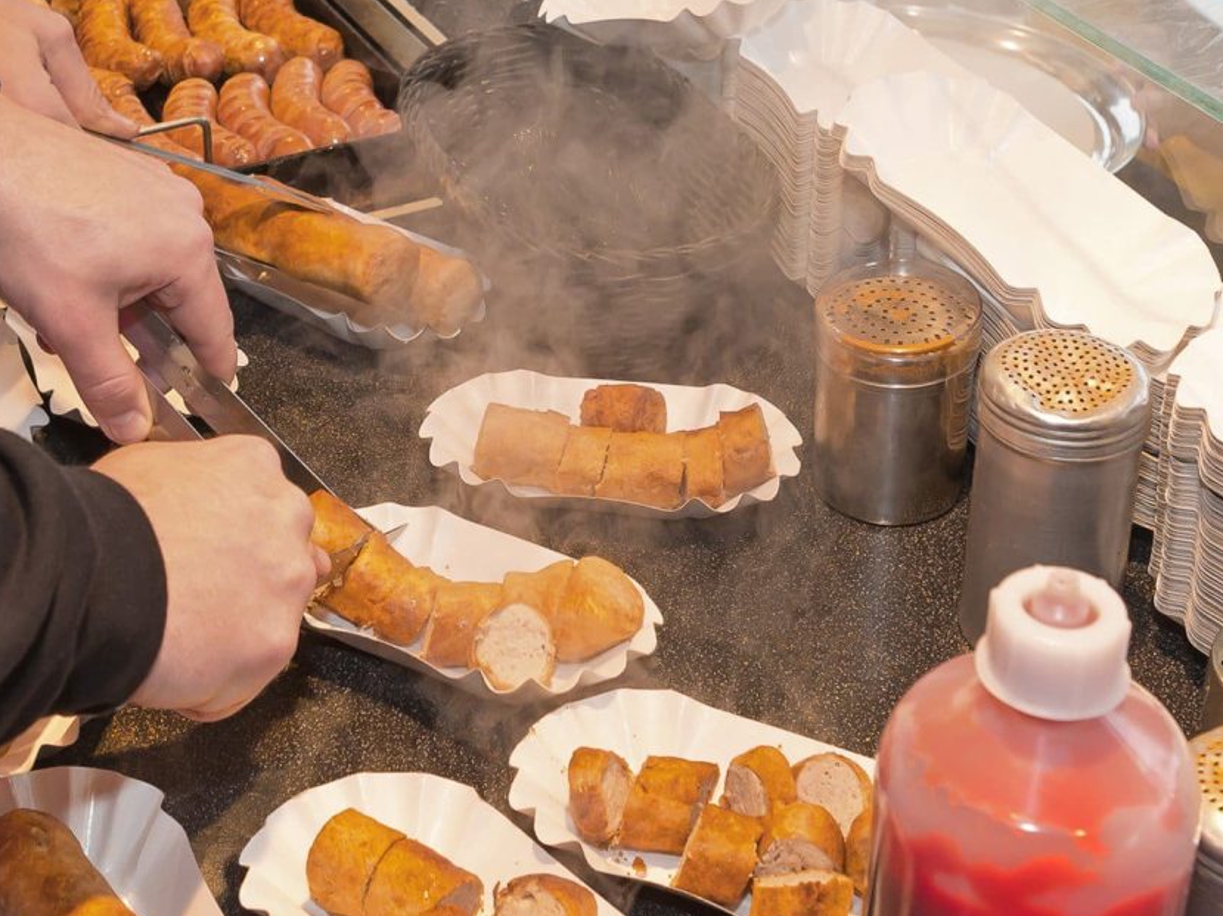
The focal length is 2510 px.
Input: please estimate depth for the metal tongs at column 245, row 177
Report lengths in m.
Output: Approximately 1.316 metres.
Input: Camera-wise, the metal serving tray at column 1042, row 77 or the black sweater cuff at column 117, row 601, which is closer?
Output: The black sweater cuff is in front.
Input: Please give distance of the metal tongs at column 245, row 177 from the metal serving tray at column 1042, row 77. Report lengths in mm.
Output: Around 426 millimetres.
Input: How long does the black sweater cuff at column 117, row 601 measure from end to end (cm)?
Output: Maybe 7.6 centimetres.
